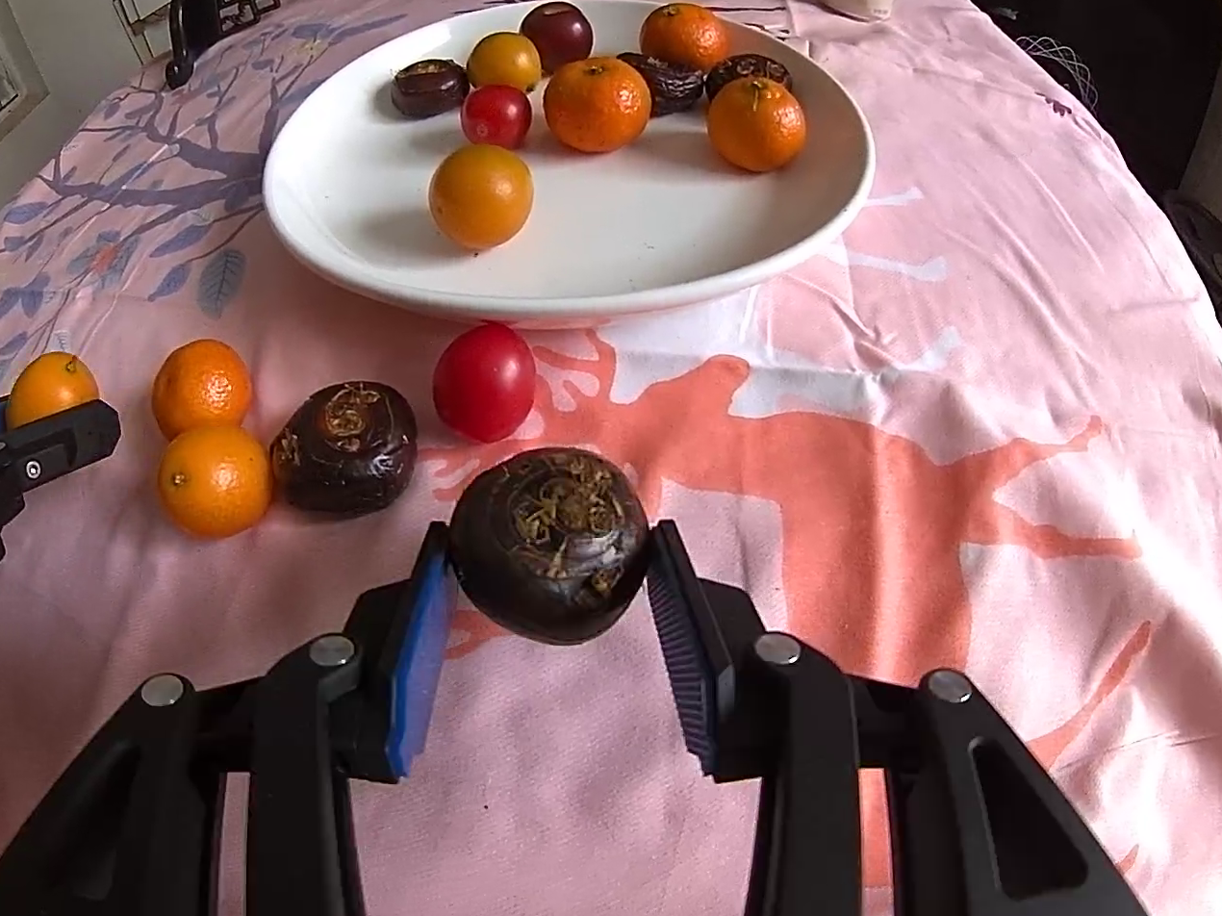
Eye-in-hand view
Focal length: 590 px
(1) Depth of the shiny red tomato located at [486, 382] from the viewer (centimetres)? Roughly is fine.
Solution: 16 cm
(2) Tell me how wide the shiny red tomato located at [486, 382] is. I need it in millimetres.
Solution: 29 mm
